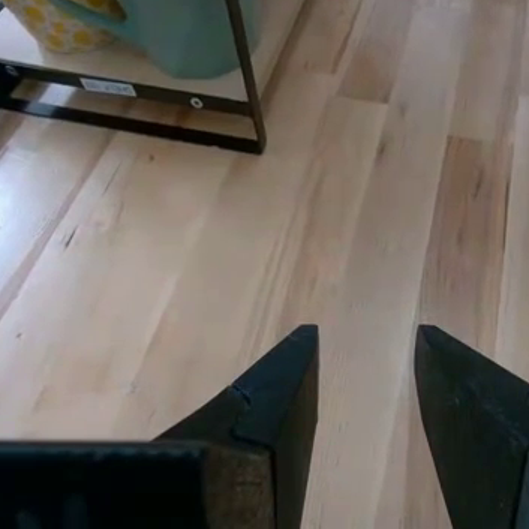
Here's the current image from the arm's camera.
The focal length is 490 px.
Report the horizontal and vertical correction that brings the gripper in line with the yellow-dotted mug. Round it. left by 17 centimeters and up by 9 centimeters
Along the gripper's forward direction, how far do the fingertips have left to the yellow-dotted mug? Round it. approx. 23 centimeters
